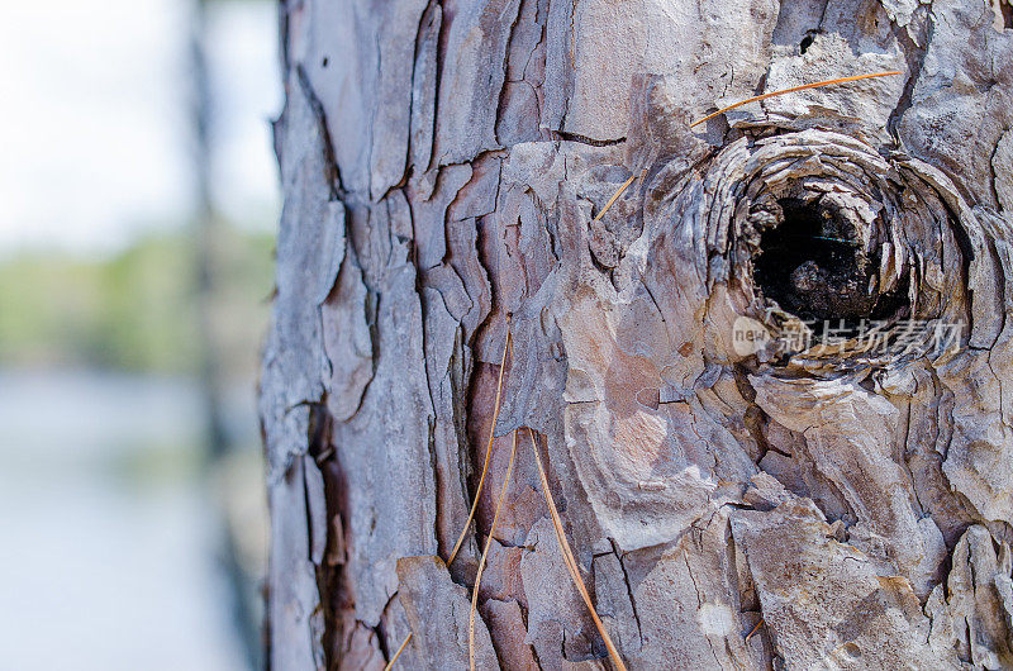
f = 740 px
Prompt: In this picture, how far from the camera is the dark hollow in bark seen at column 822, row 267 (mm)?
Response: Approximately 249 millimetres.

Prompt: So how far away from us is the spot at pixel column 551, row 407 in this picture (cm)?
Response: 24.5 centimetres, roughly.

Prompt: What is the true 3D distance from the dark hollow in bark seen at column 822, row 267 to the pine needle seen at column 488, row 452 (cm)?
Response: They're about 13.2 centimetres apart.

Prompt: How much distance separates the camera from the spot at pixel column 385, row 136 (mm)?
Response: It's roughly 291 millimetres from the lens.

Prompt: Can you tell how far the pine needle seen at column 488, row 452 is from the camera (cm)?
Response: Somewhere near 26.5 centimetres.

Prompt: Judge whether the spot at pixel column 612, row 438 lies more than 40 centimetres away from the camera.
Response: no

